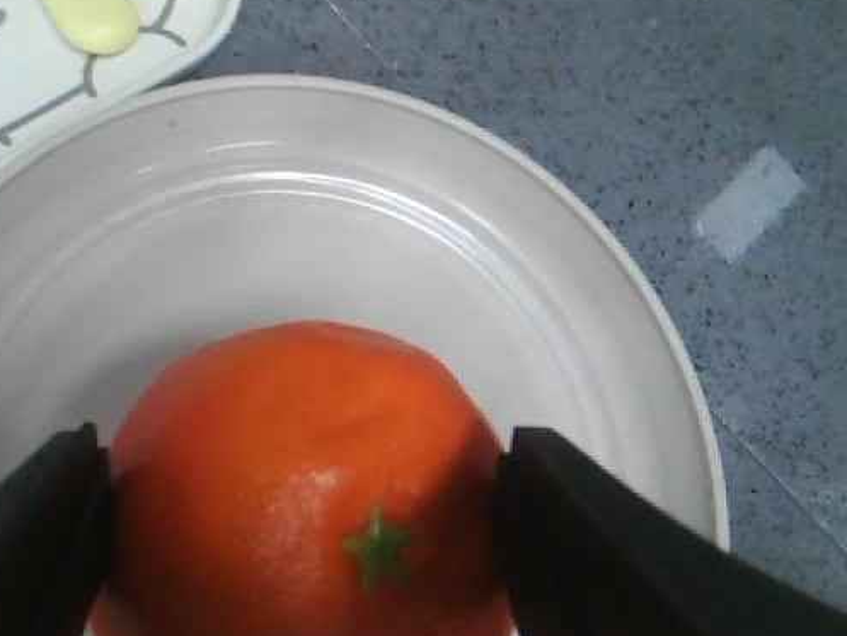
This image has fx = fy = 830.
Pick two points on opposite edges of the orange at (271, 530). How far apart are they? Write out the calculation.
Actual size ~ 5.1 cm
Opposite edges: (118, 530), (491, 530)
Size in pixels = 491 - 118 = 373 px
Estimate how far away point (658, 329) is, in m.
0.212
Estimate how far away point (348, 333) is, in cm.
13.0
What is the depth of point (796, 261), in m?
0.260
